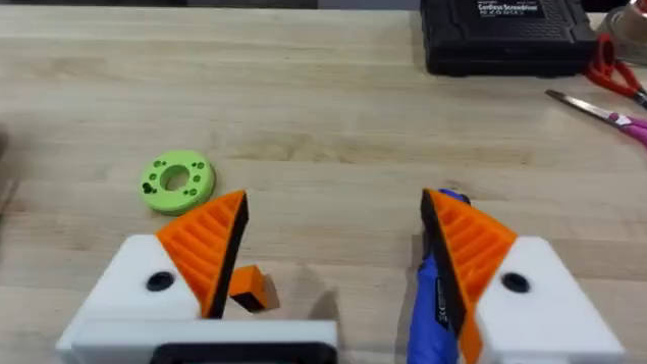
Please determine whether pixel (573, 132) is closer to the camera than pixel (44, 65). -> Yes.
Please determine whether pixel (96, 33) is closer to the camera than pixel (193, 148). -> No.
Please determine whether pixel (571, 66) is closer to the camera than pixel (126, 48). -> Yes.
